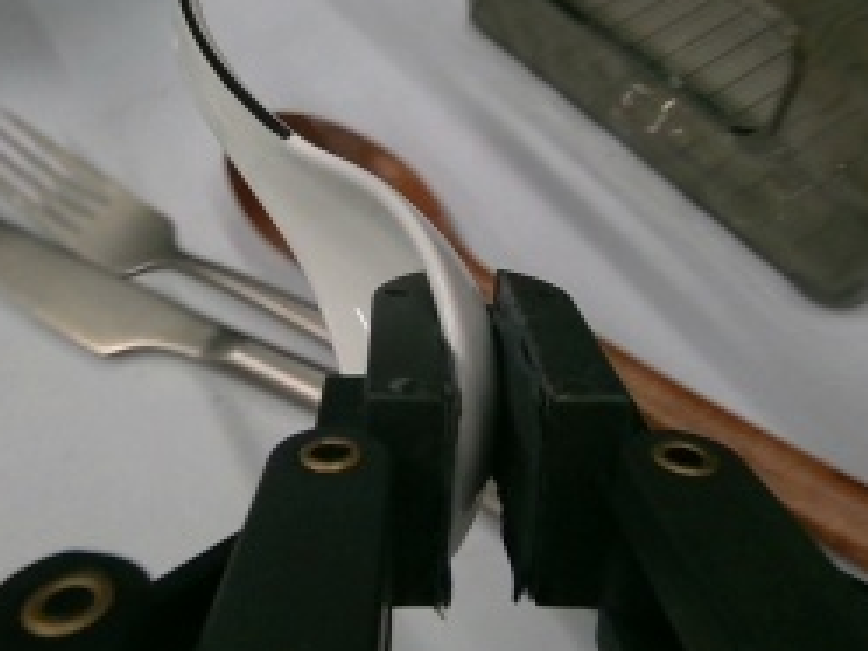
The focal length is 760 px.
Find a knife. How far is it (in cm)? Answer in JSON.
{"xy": [106, 313], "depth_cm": 20.0}
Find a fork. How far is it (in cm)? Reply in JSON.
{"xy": [71, 197], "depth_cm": 22.8}
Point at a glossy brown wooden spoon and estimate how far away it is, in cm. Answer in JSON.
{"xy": [859, 523], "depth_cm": 14.7}
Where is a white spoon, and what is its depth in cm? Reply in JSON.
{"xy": [365, 239], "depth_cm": 10.8}
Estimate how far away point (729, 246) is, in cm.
19.3
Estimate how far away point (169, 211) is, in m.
0.221
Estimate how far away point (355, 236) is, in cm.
10.9
